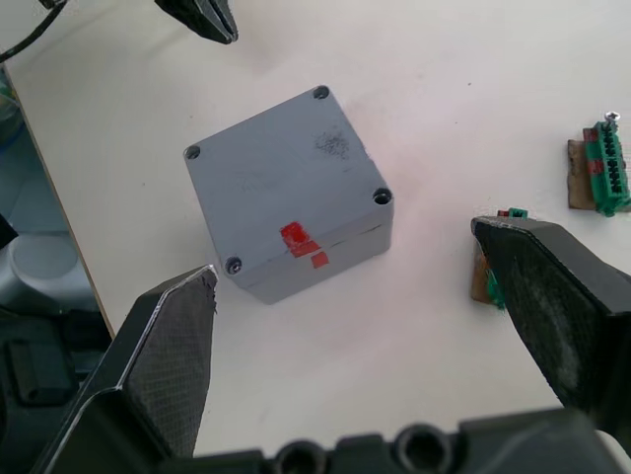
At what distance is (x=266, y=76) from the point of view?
267 mm

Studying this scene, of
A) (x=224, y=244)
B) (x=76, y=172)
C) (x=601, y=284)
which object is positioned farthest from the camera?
(x=76, y=172)

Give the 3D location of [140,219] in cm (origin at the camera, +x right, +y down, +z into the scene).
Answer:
(-10.7, -0.9, 23.5)

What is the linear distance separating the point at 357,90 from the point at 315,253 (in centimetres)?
13.0

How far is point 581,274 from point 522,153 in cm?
17.4

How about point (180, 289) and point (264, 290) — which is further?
point (264, 290)

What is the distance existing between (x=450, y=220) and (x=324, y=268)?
7.2cm

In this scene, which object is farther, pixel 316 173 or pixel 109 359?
pixel 316 173

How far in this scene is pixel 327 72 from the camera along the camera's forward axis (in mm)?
254

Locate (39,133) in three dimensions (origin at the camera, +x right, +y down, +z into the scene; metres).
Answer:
(-0.199, -0.073, 0.274)

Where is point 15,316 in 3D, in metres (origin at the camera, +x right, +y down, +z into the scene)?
(-0.268, 0.073, 0.338)

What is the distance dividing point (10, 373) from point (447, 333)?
0.326m

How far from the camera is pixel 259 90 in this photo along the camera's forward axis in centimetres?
26.4

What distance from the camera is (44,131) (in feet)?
0.899

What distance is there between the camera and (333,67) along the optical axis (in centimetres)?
25.6

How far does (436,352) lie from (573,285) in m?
0.126

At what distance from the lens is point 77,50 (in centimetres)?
30.3

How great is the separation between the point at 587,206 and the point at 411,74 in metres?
0.129

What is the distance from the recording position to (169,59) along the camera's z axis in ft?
0.947

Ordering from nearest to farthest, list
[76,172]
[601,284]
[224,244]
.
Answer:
[601,284], [224,244], [76,172]

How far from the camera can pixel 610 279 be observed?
63 mm

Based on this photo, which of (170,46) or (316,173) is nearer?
(316,173)

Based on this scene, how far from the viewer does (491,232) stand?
0.094m
